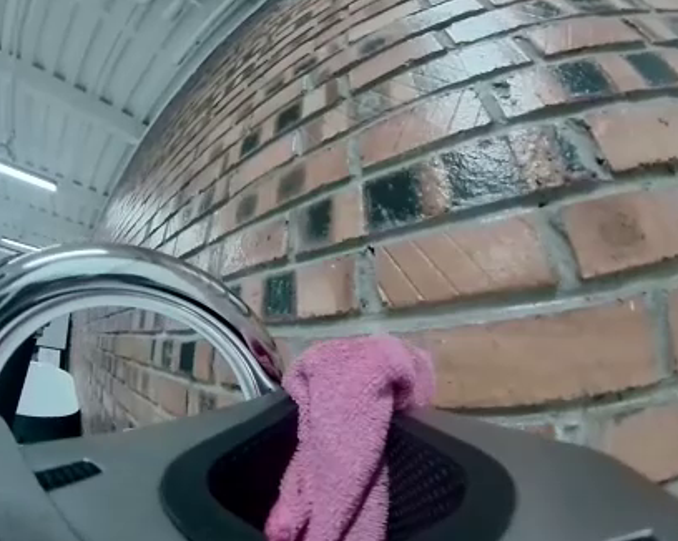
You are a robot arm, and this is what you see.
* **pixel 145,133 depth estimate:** 1468 mm
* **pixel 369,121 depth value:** 220 mm
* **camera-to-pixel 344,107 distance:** 246 mm
